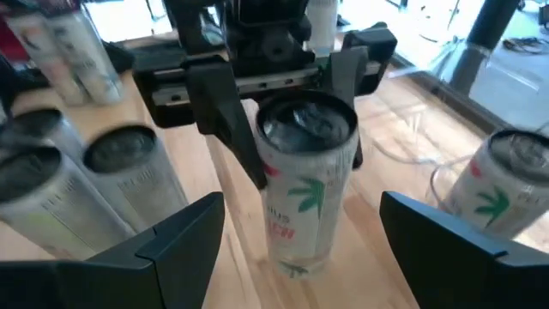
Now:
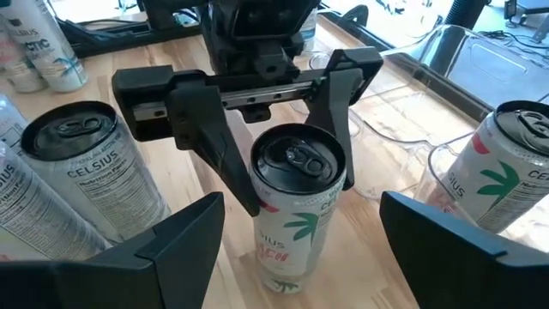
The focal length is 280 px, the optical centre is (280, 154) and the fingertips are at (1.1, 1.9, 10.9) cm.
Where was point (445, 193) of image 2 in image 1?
[446, 211]
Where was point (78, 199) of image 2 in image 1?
[123, 206]
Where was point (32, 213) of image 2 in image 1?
[87, 217]
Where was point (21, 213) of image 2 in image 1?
[79, 216]
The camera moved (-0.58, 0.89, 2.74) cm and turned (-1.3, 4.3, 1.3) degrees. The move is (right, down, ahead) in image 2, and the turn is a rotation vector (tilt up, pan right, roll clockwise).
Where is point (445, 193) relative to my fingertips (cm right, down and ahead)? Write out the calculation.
In image 1: (446, 211)
Lens distortion: small
Corrected for the turn = (446, 211) rotated by (1.3, -4.3, -1.3) degrees = (419, 199)
Disparity in x = 419 - 445 = -26 px
Pixels from centre = 419 - 280 = 139 px
Depth = (focal length * move right - pixels from centre * move ahead) / disparity = (280 * (-0.58) - 139 * 2.74) / (-26) = (-162.4 - 380.86) / (-26) = -543.26 / (-26) = 20.9 cm
Right of the camera ≈ 12.5 cm
Down from the camera ≈ 2.9 cm
From the fingertips = (right, down, depth) - fingertips = (12.5, 2.9, 20.9) - (1.1, 1.9, 10.9) = (11.4, 1.0, 10.0) cm
Would the fingertips close on that exact spot? no
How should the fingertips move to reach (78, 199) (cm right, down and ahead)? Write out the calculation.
In image 1: (123, 206)
Lens distortion: small
Corrected for the turn = (123, 206) rotated by (1.3, -4.3, -1.3) degrees = (96, 206)
Disparity in x = 96 - 78 = 18 px
Pixels from centre = 96 - 280 = -184 px
Depth = (focal length * move right - pixels from centre * move ahead) / disparity = (280 * (-0.58) - (-184) * 2.74) / 18 = (-162.4 - (-504.16)) / 18 = 341.76 / 18 = 19.0 cm
Right of the camera ≈ -13.9 cm
Down from the camera ≈ 3.1 cm
From the fingertips = (right, down, depth) - fingertips = (-13.9, 3.1, 19.0) - (1.1, 1.9, 10.9) = (-15.0, 1.2, 8.1) cm
Would the fingertips close on that exact spot? no
